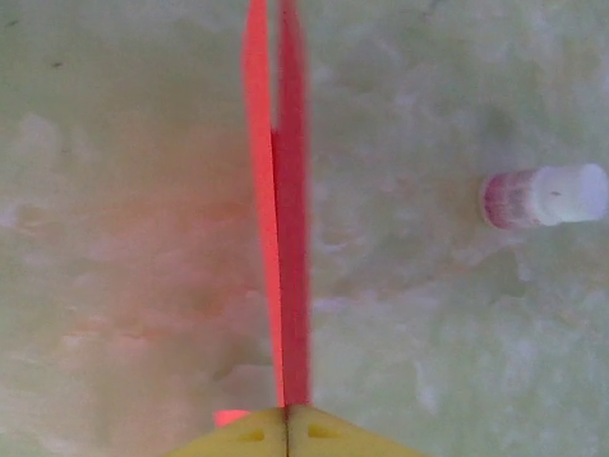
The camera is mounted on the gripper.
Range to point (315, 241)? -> 20.9 centimetres
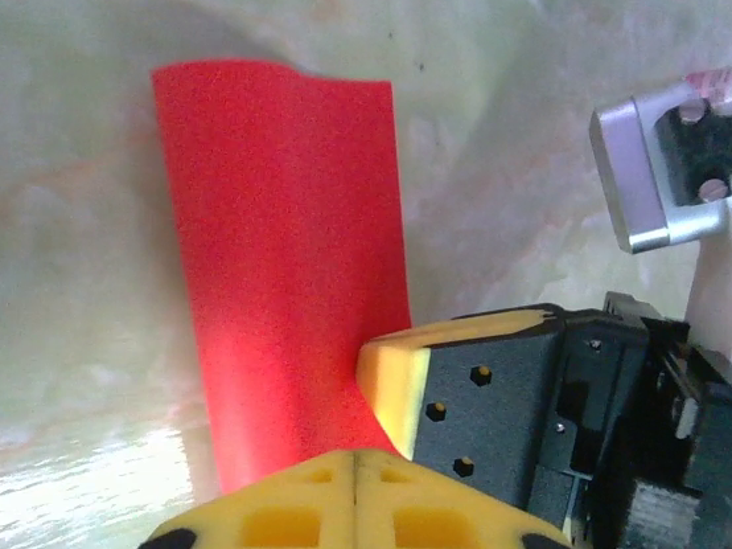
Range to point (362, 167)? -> 17.5 centimetres
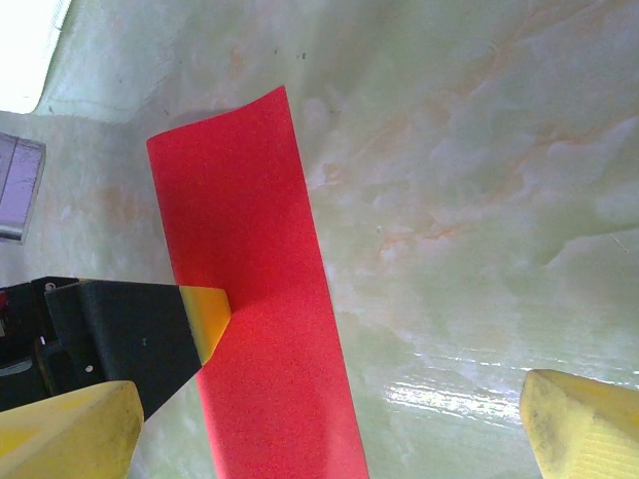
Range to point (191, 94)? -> 21.8 centimetres
